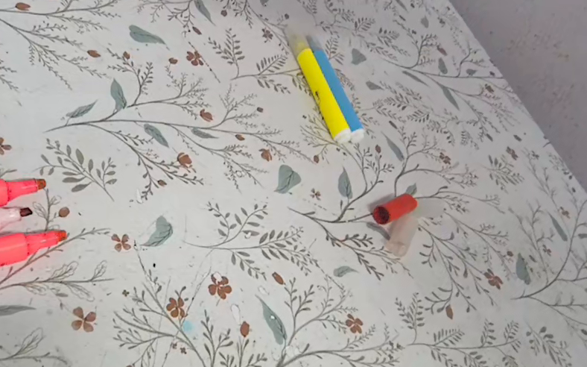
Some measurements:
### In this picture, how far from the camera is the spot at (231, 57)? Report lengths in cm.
46.2 cm

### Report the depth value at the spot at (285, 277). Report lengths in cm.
35.2 cm

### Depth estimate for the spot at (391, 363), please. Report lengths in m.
0.365 m

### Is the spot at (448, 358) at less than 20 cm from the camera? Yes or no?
no

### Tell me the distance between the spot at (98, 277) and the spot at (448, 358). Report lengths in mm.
267 mm

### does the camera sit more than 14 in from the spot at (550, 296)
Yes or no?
yes

